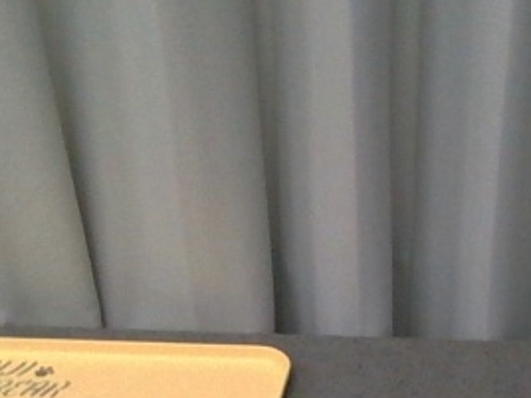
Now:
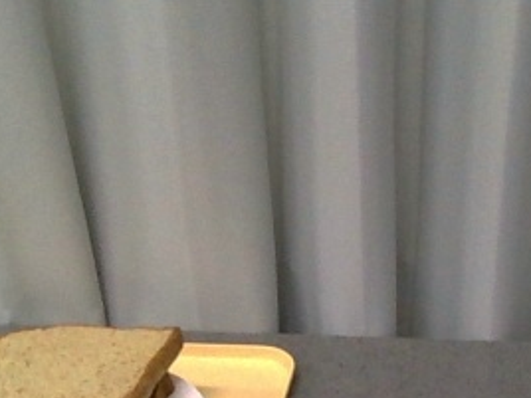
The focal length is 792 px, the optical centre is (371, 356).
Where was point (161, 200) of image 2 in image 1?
[156, 201]
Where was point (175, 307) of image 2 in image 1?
[171, 308]
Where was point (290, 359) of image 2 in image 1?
[286, 359]
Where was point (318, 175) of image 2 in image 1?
[313, 175]
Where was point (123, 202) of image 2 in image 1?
[119, 203]
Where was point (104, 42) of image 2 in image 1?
[98, 43]
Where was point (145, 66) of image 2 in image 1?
[140, 67]
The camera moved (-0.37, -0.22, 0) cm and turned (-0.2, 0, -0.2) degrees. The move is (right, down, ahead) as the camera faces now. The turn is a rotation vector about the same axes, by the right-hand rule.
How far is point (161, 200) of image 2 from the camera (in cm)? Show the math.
In image 1: (156, 201)
Lens distortion: small
With the camera's turn undone = (156, 201) rotated by (0.2, 0, 0.2) degrees = (156, 197)
Parallax in x = 156 − 161 = -5 px, too small to triangulate
Estimated depth ≈ 67.5 cm
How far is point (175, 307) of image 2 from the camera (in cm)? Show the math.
In image 1: (171, 308)
Lens distortion: small
With the camera's turn undone = (171, 308) rotated by (0.2, 0, 0.2) degrees = (171, 305)
Parallax in x = 171 − 175 = -4 px, too small to triangulate
Estimated depth ≈ 73.0 cm
